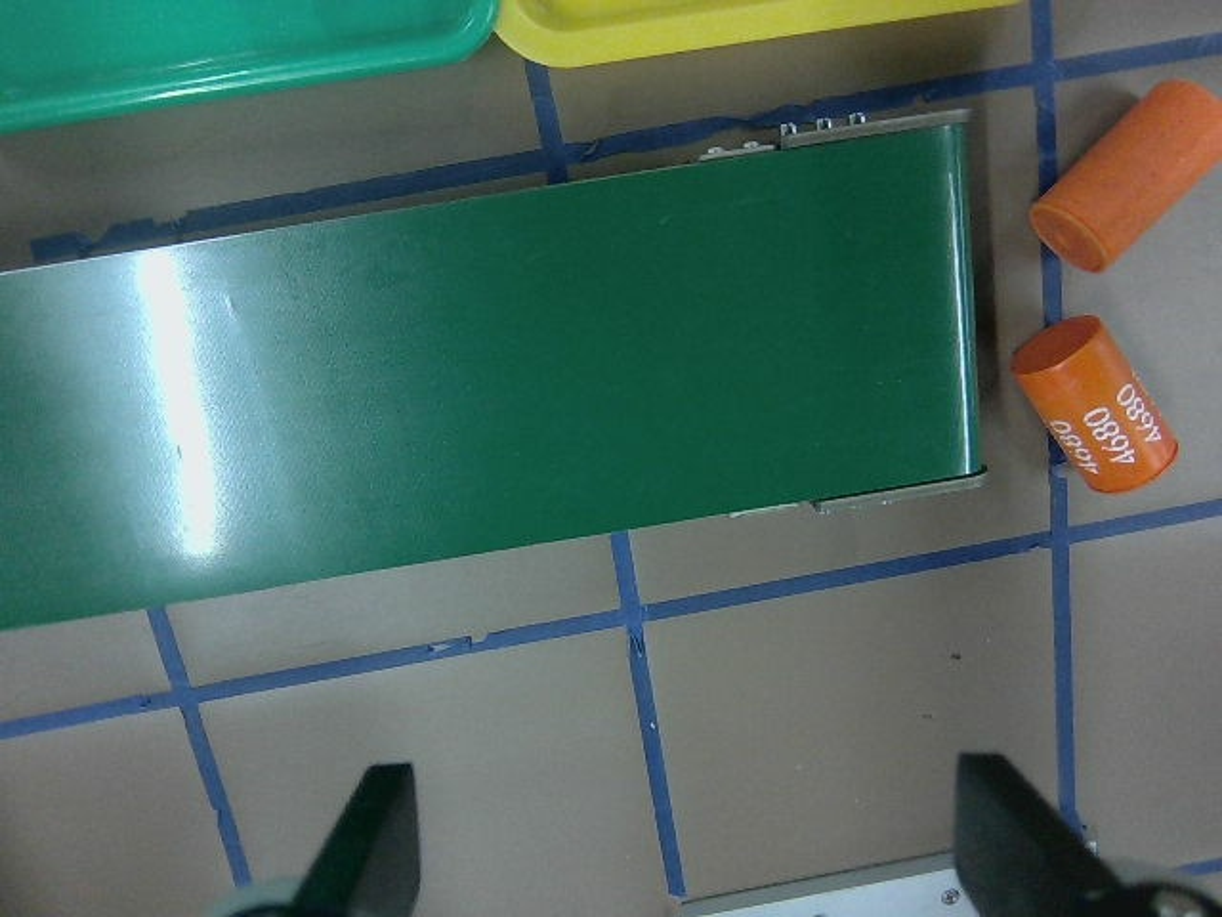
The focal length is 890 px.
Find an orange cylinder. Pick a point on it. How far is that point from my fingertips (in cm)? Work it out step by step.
Where the fingertips would meet: pixel (680, 778), depth ~ 16.0 cm
Orange cylinder: pixel (1165, 144), depth ~ 39.4 cm
Ahead = object depth - fingertip depth = 39.4 - 16.0 = 23.4 cm
Right of the fingertips ~ 23.4 cm
Down from the fingertips ~ -19.8 cm
Distance = sqrt(ahead**2 + right**2 + down**2) = sqrt(23.4**2 + 23.4**2 + (-19.8)**2) = 38.6 cm
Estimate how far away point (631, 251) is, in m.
0.365
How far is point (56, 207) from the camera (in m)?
0.411
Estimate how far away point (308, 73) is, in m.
0.374
